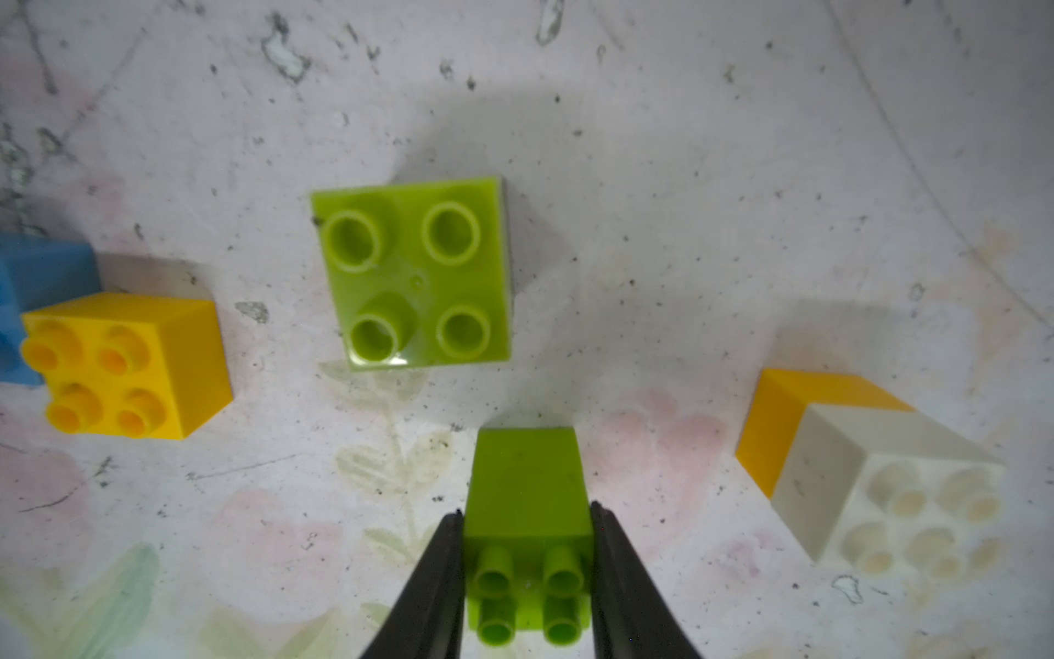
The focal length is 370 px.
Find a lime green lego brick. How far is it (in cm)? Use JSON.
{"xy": [415, 243], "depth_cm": 6.2}
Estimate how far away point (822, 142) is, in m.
0.09
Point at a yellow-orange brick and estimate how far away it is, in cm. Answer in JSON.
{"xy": [126, 353], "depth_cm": 9.0}
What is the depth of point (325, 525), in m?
0.14
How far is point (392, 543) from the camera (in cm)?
13.8
